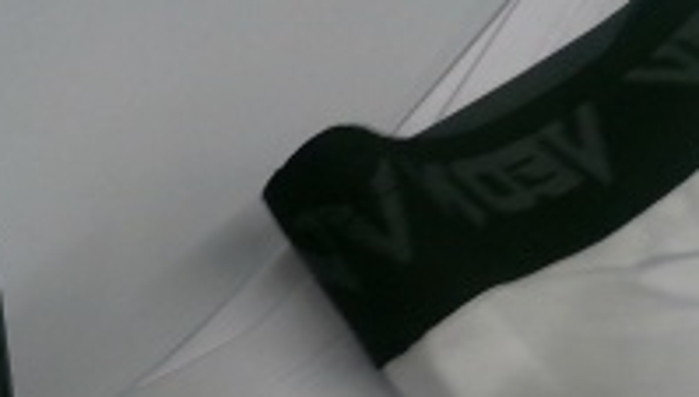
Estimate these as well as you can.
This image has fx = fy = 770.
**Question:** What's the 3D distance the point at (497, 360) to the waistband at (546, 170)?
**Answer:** Best guess: 0.051m.

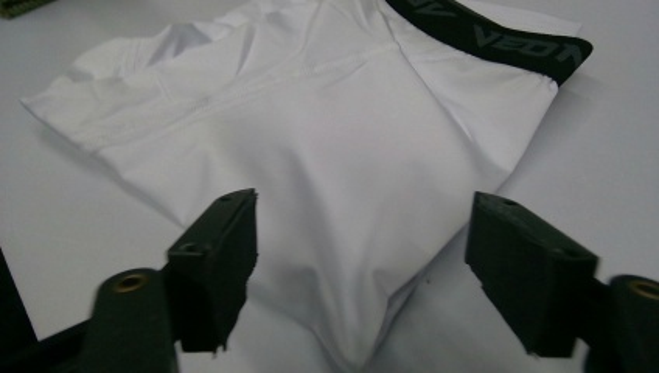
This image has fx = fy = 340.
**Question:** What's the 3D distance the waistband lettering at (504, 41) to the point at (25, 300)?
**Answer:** Best guess: 0.258m.

